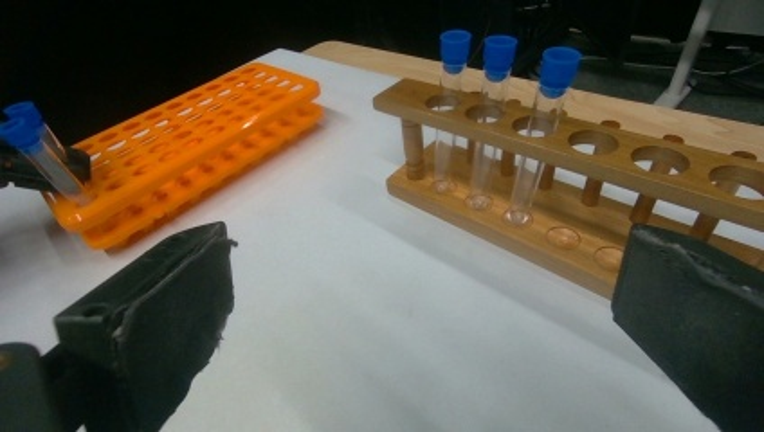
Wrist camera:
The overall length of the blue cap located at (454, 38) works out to 22 mm.
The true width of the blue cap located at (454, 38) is 16 mm.
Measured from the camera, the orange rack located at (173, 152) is 328 mm away.
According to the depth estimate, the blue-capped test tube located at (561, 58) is 179 mm from the camera.
